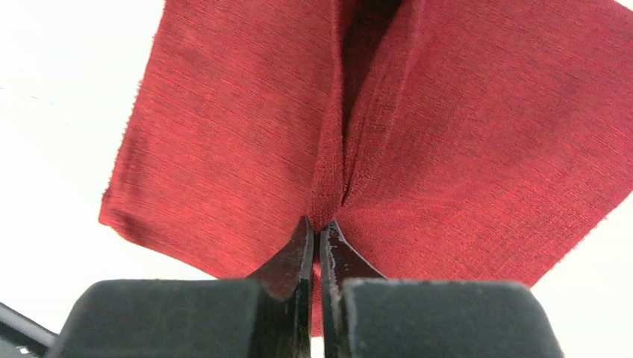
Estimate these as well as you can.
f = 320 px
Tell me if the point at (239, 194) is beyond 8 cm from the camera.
yes

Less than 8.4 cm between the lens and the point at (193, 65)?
no

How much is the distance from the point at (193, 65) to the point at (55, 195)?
13.7 cm

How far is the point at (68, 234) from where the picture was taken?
22.7 cm

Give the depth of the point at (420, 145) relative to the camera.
17.3 cm

